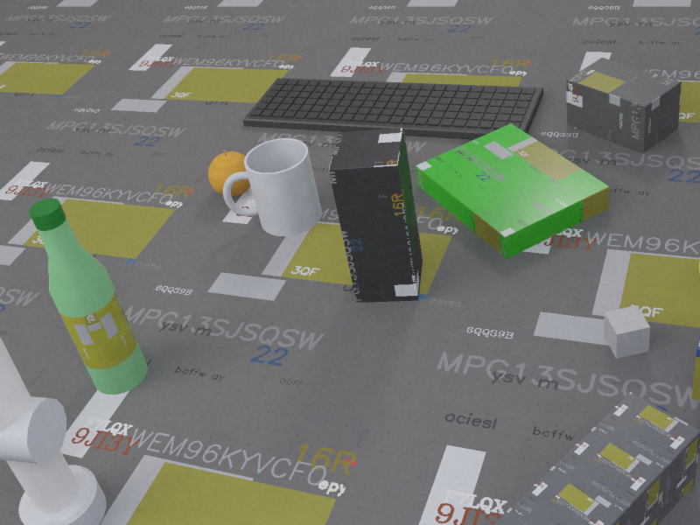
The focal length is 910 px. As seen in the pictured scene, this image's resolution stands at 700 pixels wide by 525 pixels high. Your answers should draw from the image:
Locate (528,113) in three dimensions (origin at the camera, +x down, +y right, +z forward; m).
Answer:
(-0.208, 0.250, 1.270)

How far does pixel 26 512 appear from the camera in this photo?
0.836m

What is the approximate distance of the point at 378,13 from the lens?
164.4 cm

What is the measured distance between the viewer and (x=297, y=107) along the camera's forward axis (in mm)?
1387

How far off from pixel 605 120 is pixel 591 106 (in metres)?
0.027

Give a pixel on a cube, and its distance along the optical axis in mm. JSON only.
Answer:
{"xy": [626, 332], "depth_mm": 891}

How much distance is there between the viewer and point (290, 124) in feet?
4.478

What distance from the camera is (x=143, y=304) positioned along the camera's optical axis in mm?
1101

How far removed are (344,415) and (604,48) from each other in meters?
0.800

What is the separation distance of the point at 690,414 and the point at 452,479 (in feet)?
0.754

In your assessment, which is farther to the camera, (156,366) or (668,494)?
(156,366)

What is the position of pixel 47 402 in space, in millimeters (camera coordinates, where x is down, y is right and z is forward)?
(120, -259, 779)

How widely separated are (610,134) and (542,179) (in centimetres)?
15.8

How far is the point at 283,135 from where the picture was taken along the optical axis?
1.362m

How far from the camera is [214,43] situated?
1.660 metres

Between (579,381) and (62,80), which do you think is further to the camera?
(62,80)

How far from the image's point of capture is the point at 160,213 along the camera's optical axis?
125.2 centimetres

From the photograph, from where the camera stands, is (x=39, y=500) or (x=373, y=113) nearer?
(x=39, y=500)
